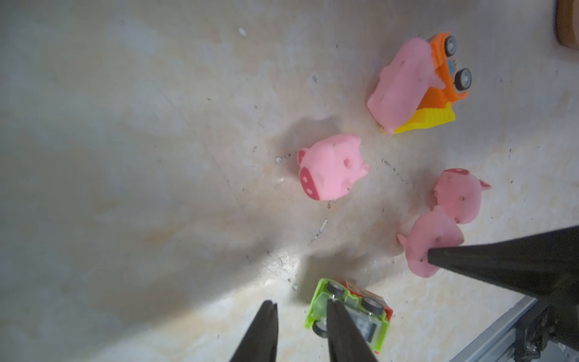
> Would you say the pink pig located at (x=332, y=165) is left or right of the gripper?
Right
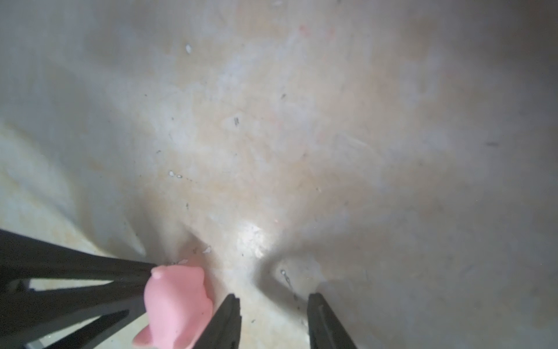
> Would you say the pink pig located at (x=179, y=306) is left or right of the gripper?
Left
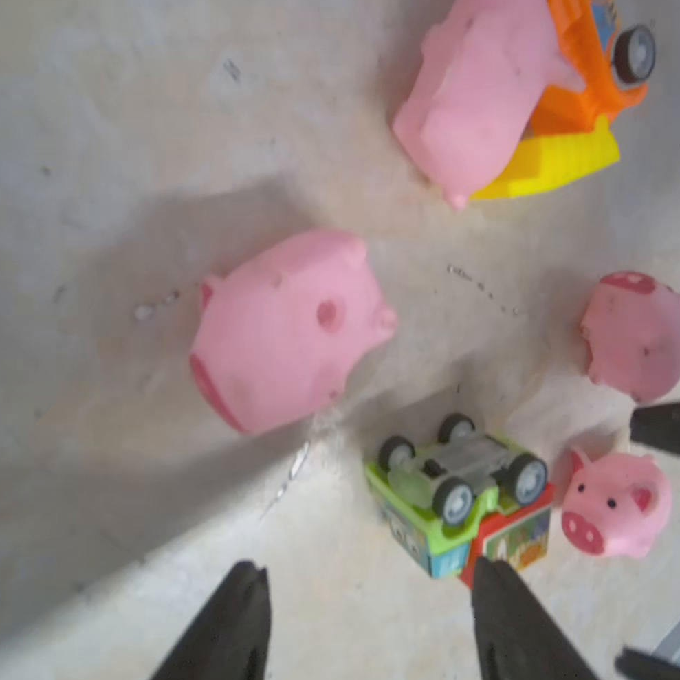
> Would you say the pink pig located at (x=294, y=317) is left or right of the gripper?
Left
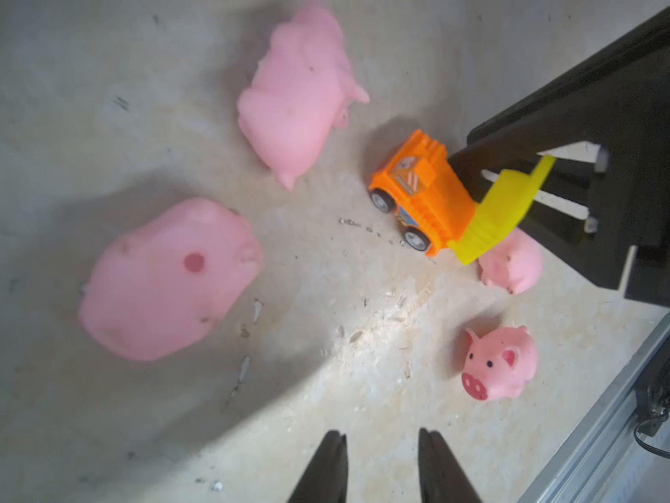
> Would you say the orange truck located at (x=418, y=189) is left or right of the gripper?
Right
